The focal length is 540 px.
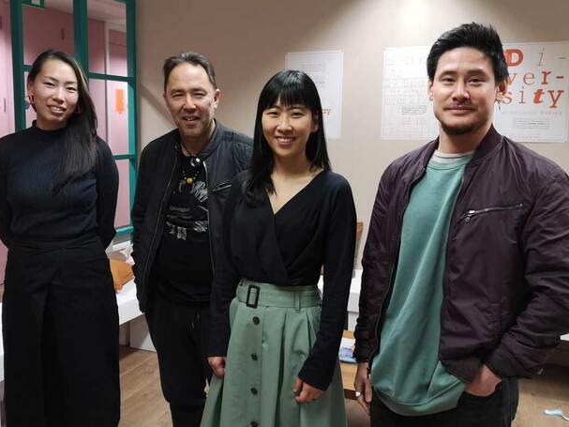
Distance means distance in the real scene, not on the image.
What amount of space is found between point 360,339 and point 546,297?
48 cm

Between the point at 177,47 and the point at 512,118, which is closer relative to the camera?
the point at 512,118

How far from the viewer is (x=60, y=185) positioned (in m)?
1.74

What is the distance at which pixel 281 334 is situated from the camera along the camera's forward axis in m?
1.33

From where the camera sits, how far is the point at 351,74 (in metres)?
3.46

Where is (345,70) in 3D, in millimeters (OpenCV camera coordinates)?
(390, -913, 3467)

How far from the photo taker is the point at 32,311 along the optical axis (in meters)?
1.76

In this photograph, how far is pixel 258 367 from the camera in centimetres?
135

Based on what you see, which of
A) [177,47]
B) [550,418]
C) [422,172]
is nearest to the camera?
[422,172]

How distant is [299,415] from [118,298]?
1769mm

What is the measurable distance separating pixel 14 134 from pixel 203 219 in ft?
2.38

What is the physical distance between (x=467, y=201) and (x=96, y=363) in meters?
1.40

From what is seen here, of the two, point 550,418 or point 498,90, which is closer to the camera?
point 498,90

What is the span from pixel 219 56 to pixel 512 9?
187cm

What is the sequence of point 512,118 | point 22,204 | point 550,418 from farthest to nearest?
point 512,118 → point 550,418 → point 22,204

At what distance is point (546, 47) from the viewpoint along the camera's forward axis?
10.1ft

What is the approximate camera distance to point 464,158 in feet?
4.09

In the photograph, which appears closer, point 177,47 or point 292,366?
point 292,366

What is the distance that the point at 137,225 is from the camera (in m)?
1.83

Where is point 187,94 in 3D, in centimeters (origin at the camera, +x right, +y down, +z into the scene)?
(-29, -36, 162)

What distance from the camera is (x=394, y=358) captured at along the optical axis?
1273 mm

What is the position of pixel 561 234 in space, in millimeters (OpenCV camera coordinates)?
(547, 41, 1079)

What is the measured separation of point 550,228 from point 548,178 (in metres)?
0.10
